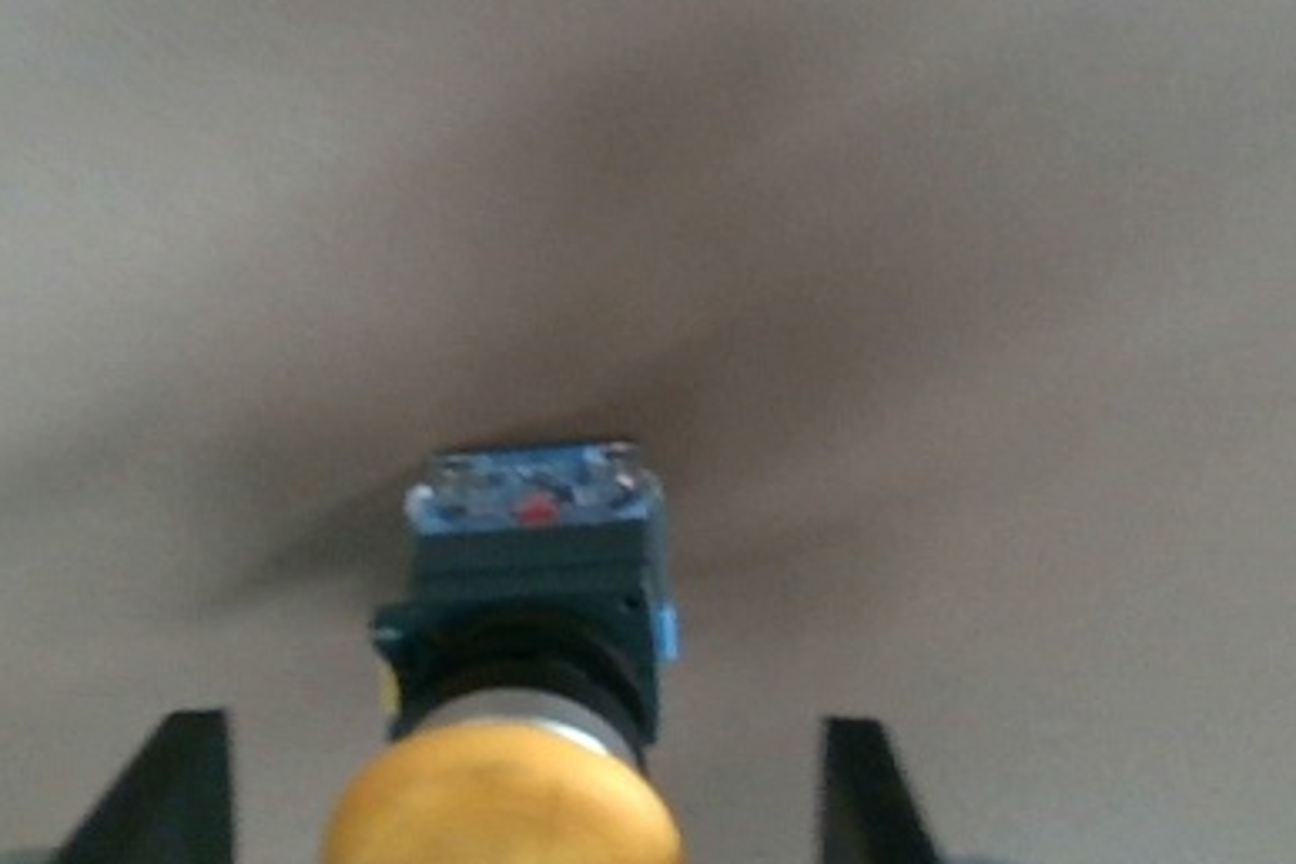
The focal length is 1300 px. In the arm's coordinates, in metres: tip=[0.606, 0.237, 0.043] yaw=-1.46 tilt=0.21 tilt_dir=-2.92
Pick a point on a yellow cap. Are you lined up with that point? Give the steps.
Yellow cap: at (504, 855)
Going straight down, the gripper lands at: (535, 775)
Error right in the image ≈ -0.001 m
Error up in the image ≈ 0.016 m, ignoring height (the point only appears below the landing spot because of the viewpoint)
Image right, in the arm's axes = (cos(yaw), sin(yaw)) = (cos(-1.46), sin(-1.46)) = (0.111, -0.994)
Image up, in the arm's axes = (-sin(yaw), cos(yaw)) = (0.994, 0.111)
Move = error right × image right + error up × image up = -0.001 × (0.111, -0.994) + 0.016 × (0.994, 0.111) = (0.016, 0.003) m
Goal = tip + move = (0.606, 0.237) + (0.016, 0.003) = (0.622, 0.240) m
Length of the move = √(0.016² + 0.003²) = 0.016 m
Lined up (within 0.02 m)? 0.016 < 0.02, so yes
